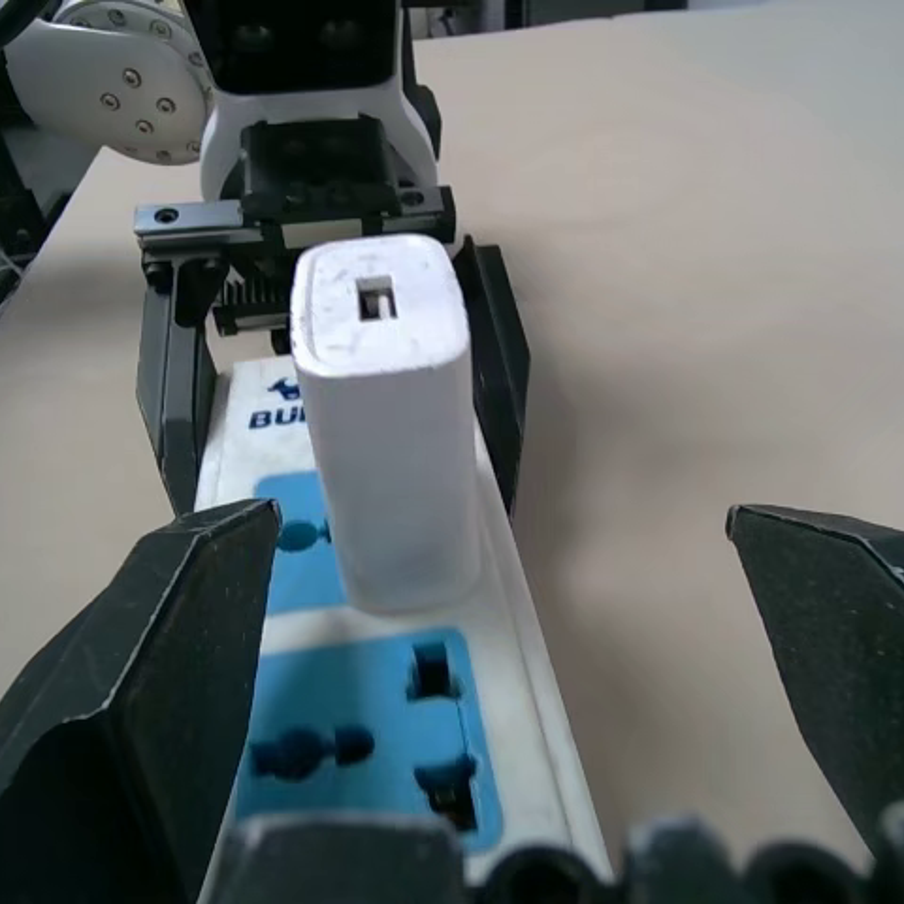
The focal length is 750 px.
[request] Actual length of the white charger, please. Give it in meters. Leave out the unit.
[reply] 0.058
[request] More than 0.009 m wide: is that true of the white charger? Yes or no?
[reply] yes
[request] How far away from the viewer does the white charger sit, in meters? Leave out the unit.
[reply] 0.107
